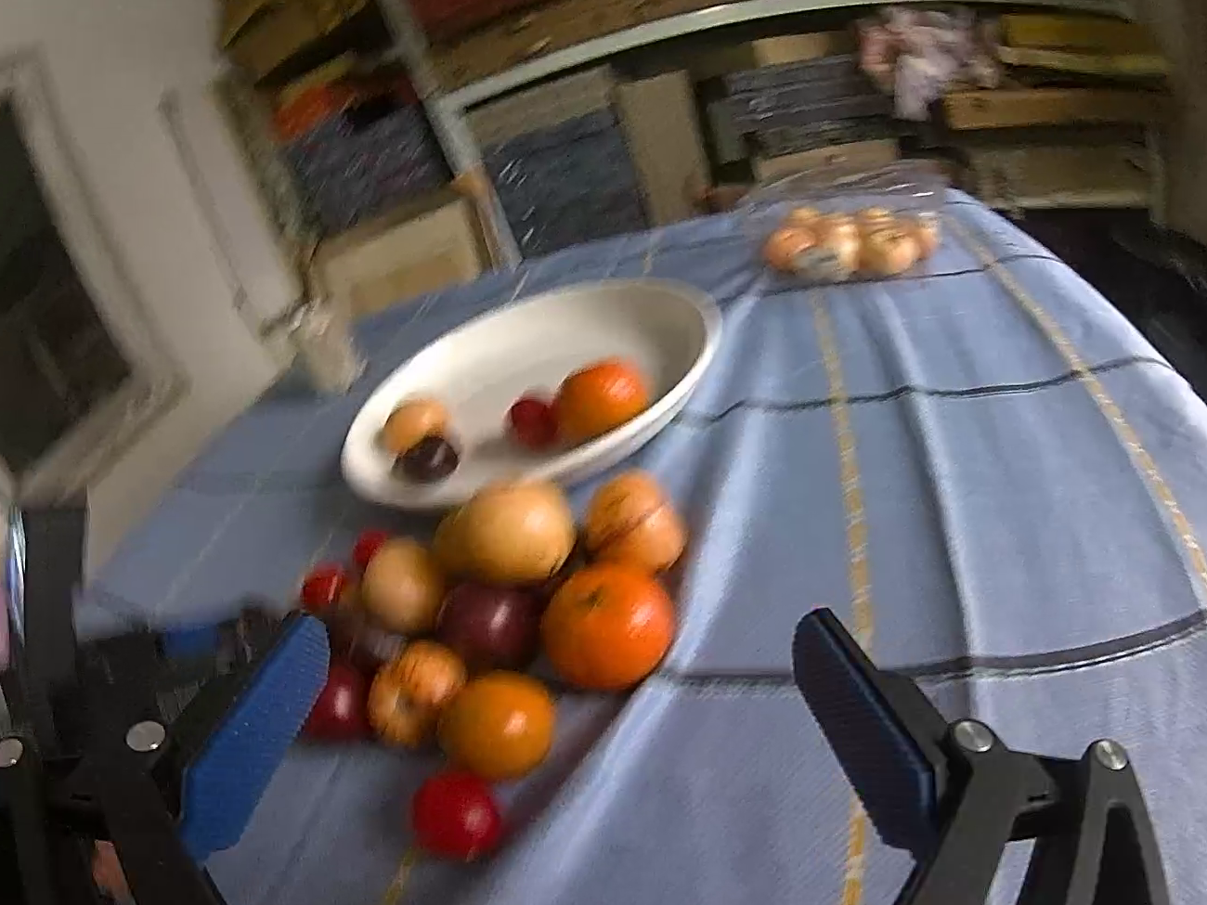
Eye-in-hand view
<question>What gripper opening do I need for the big orange at (x=611, y=623)? A rough figure will do.</question>
<answer>Close to 47 mm.</answer>
<question>Is it the dark wrinkled fruit at (x=430, y=459) or the white plate that's farther from the camera?</question>
<answer>The white plate, I'd say.</answer>
<question>Give me the range from the camera to the big orange at (x=611, y=623). A rough figure will do.</question>
<answer>The depth is 187 mm.</answer>
